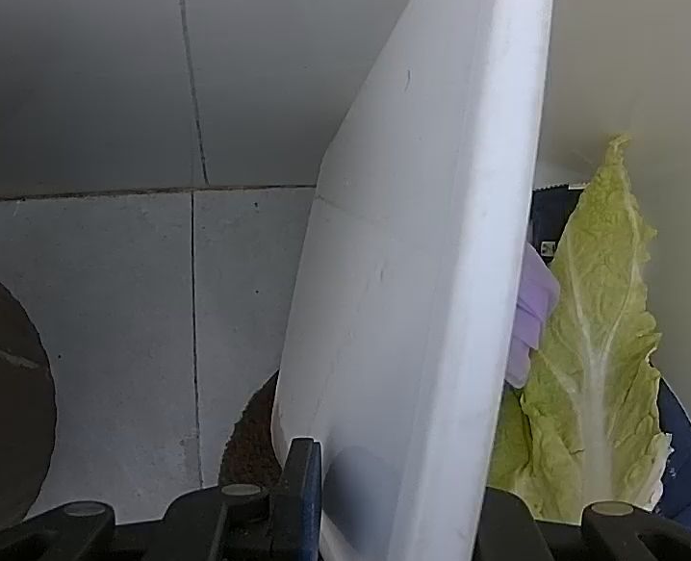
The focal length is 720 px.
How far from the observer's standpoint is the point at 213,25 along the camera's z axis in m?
0.229

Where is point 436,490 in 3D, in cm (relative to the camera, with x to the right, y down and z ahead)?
(1.0, 2.4, 7.8)

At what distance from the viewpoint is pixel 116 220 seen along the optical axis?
0.392m

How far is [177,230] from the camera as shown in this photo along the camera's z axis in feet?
1.294

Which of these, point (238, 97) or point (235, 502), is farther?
point (238, 97)

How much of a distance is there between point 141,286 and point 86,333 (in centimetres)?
4.4

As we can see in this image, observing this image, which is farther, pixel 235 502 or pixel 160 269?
pixel 160 269

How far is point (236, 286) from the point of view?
0.398 metres

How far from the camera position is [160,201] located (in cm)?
39.3

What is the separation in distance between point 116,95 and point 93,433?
0.207 m

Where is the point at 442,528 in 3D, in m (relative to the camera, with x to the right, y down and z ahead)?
(0.011, 0.029, 0.077)

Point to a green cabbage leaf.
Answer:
(593, 344)

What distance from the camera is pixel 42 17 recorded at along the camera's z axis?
212mm

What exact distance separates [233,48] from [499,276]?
0.634 feet

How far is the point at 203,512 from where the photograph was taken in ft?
0.289

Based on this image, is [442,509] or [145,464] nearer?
[442,509]

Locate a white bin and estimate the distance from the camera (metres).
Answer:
[521, 180], 0.081 metres

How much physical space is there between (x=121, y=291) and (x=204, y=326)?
5.3cm

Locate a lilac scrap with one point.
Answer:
(532, 315)

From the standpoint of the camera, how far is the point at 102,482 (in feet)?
1.244
